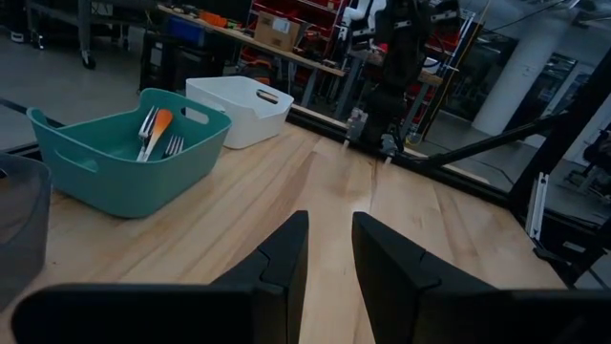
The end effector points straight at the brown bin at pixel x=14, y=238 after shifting 20.8 cm left and 5.5 cm down.
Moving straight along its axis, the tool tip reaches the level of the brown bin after 8.3 cm.
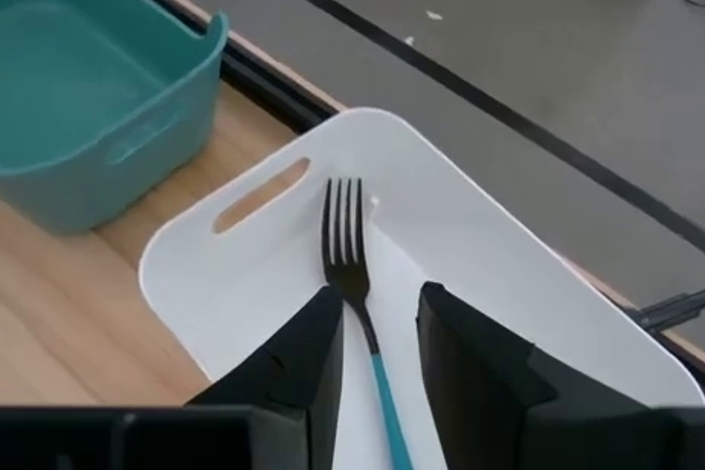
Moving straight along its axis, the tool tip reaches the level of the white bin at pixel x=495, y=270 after 11.7 cm.
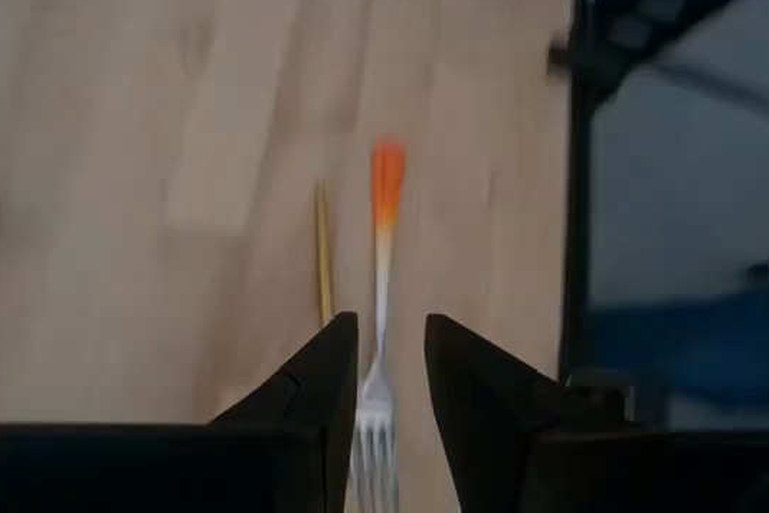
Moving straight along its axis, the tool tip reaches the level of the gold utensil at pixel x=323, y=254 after 15.9 cm.
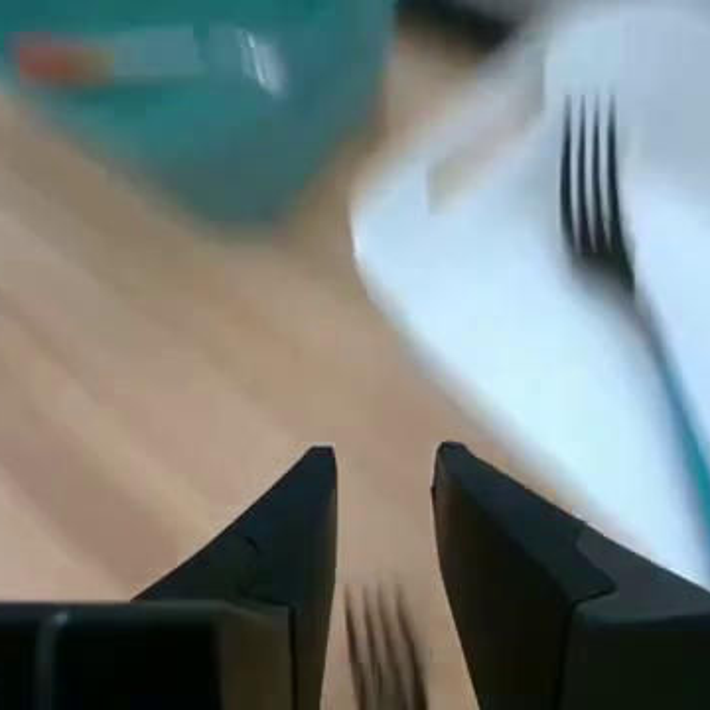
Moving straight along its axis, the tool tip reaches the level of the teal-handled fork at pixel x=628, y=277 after 13.9 cm.
